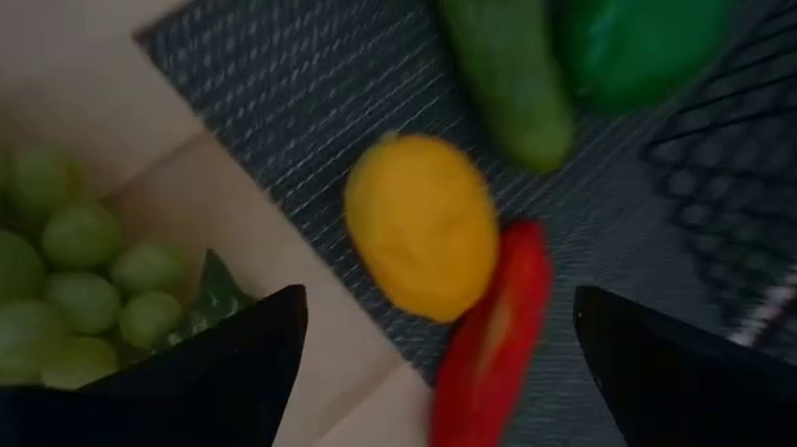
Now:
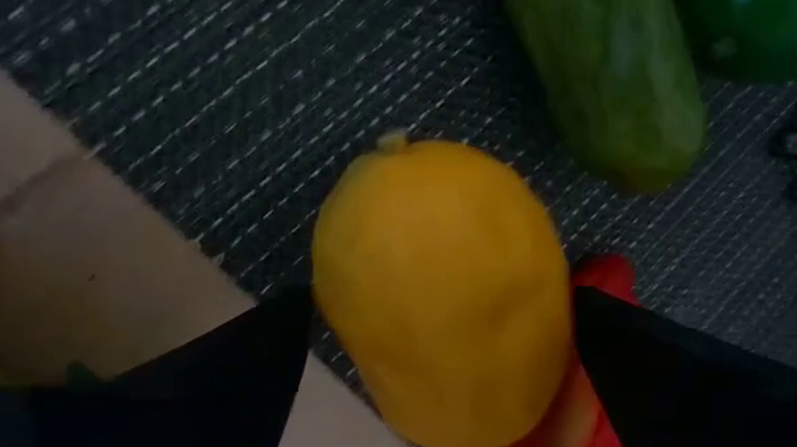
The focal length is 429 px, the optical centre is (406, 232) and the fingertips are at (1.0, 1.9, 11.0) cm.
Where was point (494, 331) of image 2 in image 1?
[445, 236]
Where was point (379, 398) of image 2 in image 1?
[381, 277]
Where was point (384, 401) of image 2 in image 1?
[384, 277]
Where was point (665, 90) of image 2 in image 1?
[546, 112]
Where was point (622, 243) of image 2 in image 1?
[539, 214]
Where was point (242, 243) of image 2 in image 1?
[293, 194]
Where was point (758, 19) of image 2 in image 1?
[600, 75]
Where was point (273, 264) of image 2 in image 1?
[310, 209]
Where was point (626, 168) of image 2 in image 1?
[526, 158]
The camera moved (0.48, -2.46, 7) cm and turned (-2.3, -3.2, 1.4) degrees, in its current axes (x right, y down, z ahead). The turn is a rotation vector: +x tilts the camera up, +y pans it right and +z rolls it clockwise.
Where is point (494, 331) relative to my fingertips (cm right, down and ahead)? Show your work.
Match in image 1: (445, 236)
Lens distortion: small
Without the rotation = (445, 236) rotated by (2.3, 3.2, -1.4) degrees = (469, 217)
Shift in y = 217 - 331 = -114 px
Pixels from centre = 217 - 232 = -15 px
Depth = (focal length * move down - pixels from centre * move ahead) / shift = (429 * (-2.46) - (-15) * 7) / (-114) = (-1055.34 - (-105)) / (-114) = -950.34 / (-114) = 8.3 cm
Right of the camera = (x - centre x) * depth / focal length = (494 - 406) * 8.3 / 429 = 1.7 cm
Down from the camera = (y - centre y) * depth / focal length = (331 - 232) * 8.3 / 429 = 1.9 cm
From the fingertips = (right, down, depth) - fingertips = (1.7, 1.9, 8.3) - (1.0, 1.9, 11.0) = (0.7, 0.0, -2.7) cm
Is that point where the fingertips would close? yes
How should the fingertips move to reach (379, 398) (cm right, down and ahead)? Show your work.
Match in image 1: (381, 277)
Lens distortion: small
Without the rotation = (381, 277) rotated by (2.3, 3.2, -1.4) degrees = (406, 260)
Shift in y = 260 - 398 = -138 px
Pixels from centre = 260 - 232 = 28 px
Depth = (focal length * move down - pixels from centre * move ahead) / shift = (429 * (-2.46) - 28 * 7) / (-138) = (-1055.34 - 196) / (-138) = -1251.34 / (-138) = 9.1 cm
Right of the camera = (x - centre x) * depth / focal length = (379 - 406) * 9.1 / 429 = -0.6 cm
Down from the camera = (y - centre y) * depth / focal length = (398 - 232) * 9.1 / 429 = 3.5 cm
From the fingertips = (right, down, depth) - fingertips = (-0.6, 3.5, 9.1) - (1.0, 1.9, 11.0) = (-1.6, 1.6, -1.9) cm
Is that point where the fingertips would close? yes
